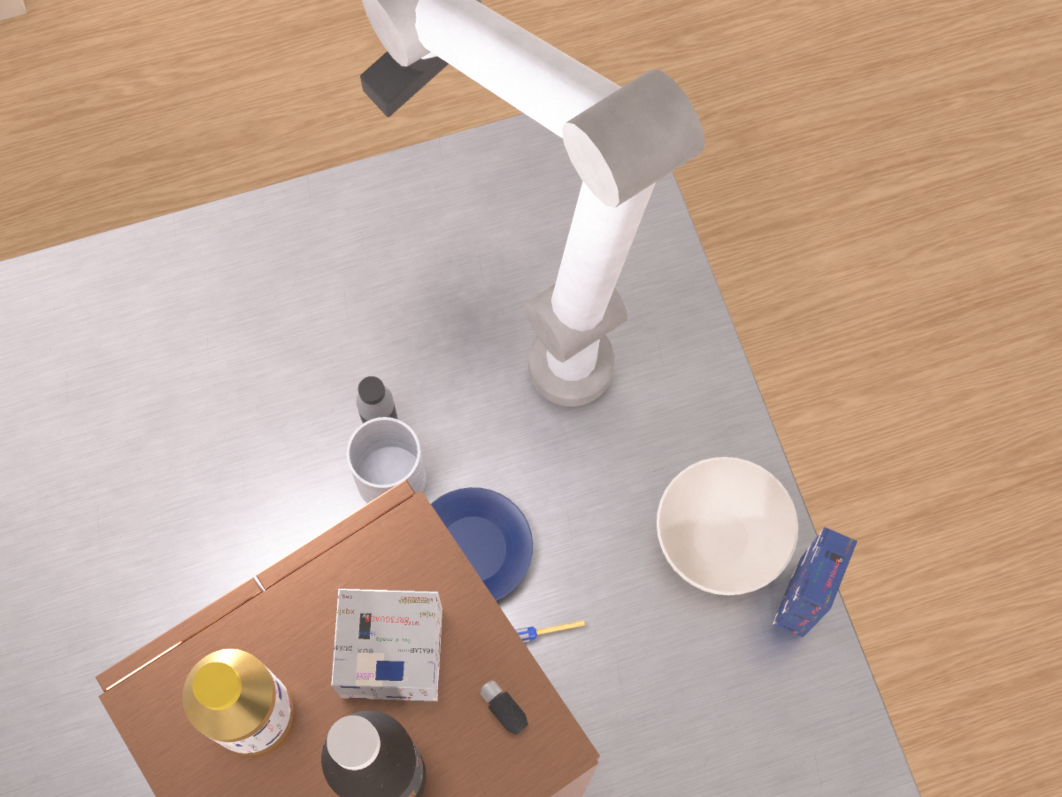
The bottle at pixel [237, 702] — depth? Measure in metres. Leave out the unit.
1.00

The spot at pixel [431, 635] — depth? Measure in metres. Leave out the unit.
1.07

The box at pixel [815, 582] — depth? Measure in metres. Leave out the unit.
1.60

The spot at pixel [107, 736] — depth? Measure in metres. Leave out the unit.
1.70

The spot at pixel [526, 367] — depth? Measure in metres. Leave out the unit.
1.85

